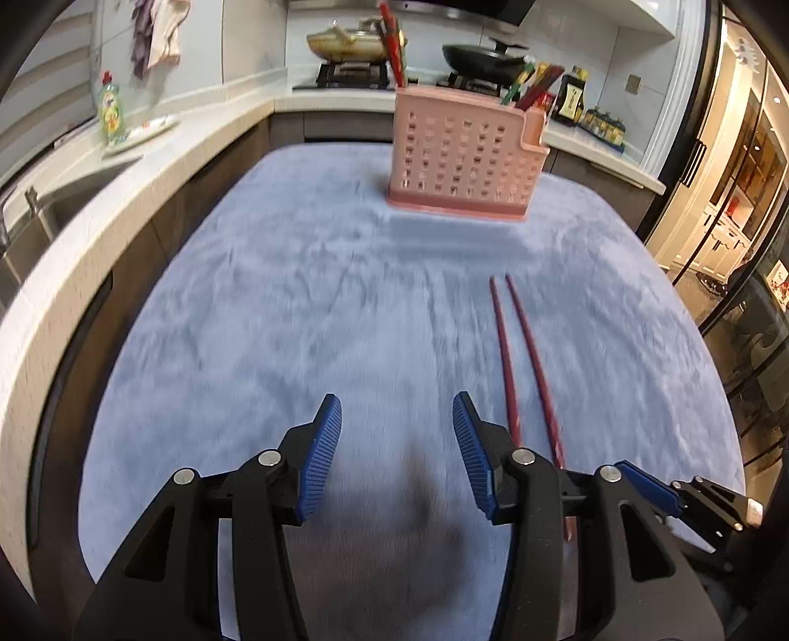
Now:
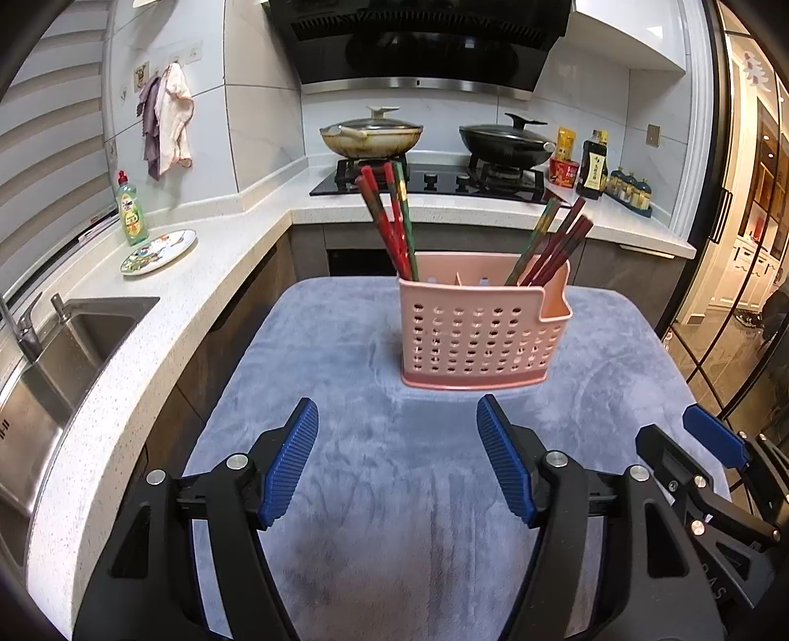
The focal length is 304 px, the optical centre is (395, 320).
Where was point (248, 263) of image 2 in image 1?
[234, 129]
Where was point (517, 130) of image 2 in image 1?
[499, 53]
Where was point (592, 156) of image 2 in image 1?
[570, 87]
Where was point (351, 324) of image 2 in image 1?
[335, 169]
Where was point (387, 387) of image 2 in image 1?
[373, 207]
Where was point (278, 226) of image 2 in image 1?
[262, 108]
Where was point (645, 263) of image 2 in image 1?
[614, 187]
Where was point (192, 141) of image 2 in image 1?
[182, 41]
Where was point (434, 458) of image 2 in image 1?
[426, 257]
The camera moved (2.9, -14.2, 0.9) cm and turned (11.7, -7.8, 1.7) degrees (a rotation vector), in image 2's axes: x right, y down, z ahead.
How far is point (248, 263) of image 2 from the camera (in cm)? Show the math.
Match in image 1: (234, 129)
Lens distortion: too large to triangulate
Estimated depth ≈ 50.9 cm
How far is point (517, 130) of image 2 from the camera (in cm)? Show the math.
Match in image 1: (499, 53)
Lens distortion: too large to triangulate
Estimated depth ≈ 74.0 cm
